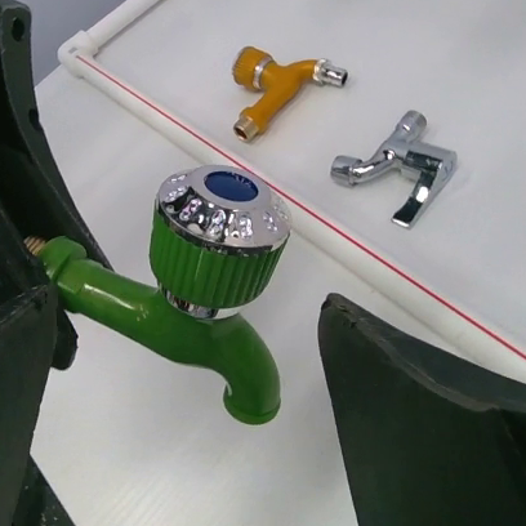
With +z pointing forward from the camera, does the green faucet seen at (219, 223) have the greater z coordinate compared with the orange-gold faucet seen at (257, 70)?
no
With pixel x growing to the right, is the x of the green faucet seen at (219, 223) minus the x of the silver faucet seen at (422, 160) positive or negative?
negative
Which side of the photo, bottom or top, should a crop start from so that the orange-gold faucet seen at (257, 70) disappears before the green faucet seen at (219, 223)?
top
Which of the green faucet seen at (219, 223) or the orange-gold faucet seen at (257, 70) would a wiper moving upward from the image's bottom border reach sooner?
the green faucet
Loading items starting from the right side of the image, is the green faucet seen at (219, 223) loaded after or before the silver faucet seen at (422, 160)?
after
